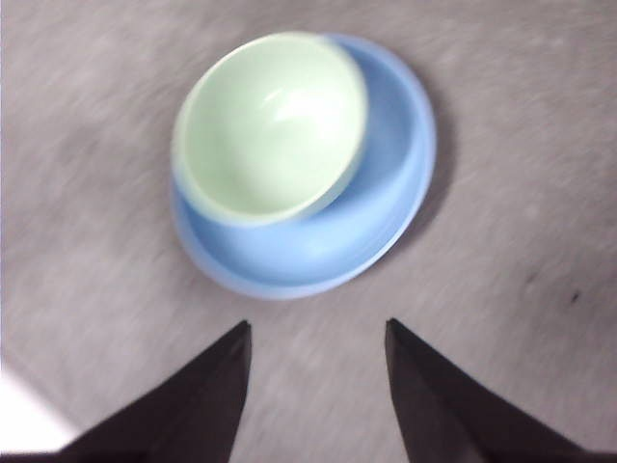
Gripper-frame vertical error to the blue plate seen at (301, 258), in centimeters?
The up/down move of the end effector in its own frame that lines it up with the blue plate seen at (301, 258) is 6.0 cm down.
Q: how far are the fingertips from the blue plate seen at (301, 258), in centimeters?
It measures 19.2 cm.
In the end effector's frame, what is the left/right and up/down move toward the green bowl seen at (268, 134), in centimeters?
Needs 3.8 cm to the left and 1.9 cm up to point at the green bowl seen at (268, 134).
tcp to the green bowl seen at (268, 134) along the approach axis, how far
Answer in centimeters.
It's 24.2 cm.
